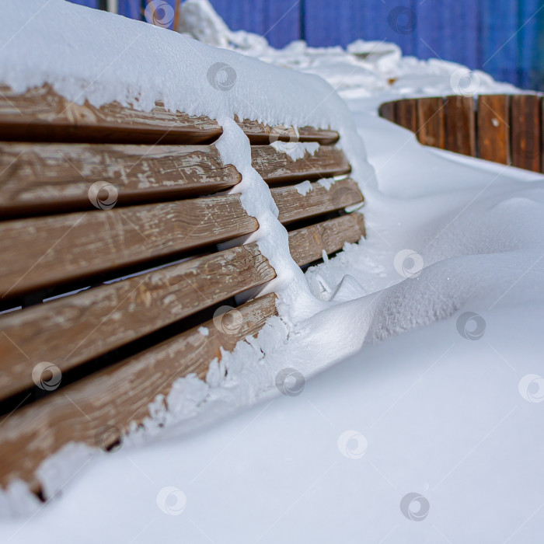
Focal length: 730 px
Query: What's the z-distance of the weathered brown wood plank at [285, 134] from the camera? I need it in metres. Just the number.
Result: 2.20
